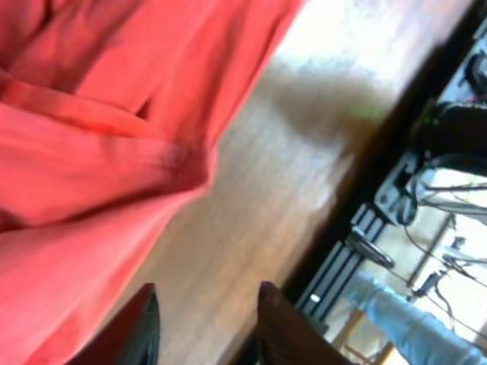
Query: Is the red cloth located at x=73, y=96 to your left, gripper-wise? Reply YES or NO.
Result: YES.
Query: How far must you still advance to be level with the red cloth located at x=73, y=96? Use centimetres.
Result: 12.9
